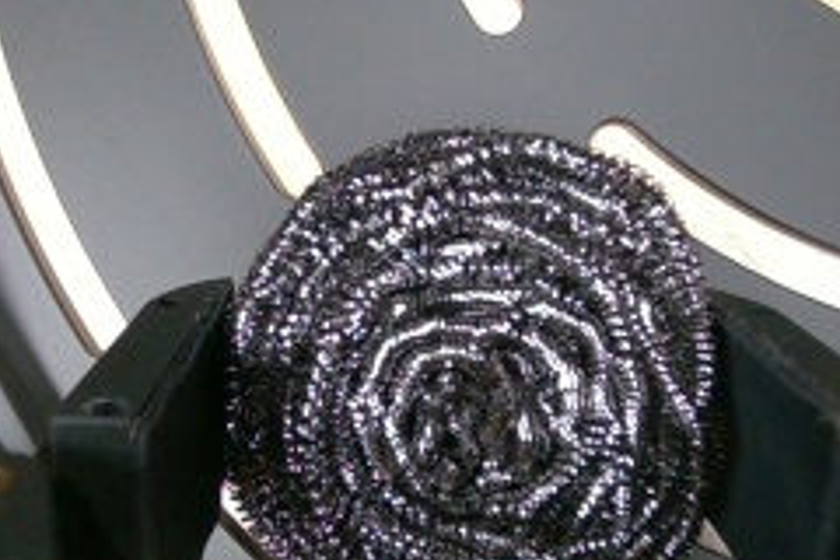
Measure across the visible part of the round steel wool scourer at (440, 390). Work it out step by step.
Real size ≈ 4.4 cm
Opposite edges: (236, 390), (708, 390)
Apparent size = 708 - 236 = 472 px
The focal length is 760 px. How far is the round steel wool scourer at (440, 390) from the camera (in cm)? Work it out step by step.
Distance = focal length · real size / apparent size = 760 · 4.4 / 472 = 7.1 cm
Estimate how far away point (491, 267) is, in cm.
6.7
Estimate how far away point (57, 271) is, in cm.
12.6
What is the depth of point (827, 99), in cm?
11.4
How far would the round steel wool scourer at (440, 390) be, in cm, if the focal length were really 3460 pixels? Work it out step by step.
Distance = focal length · real size / apparent size = 3460 · 4.4 / 472 = 32.3 cm
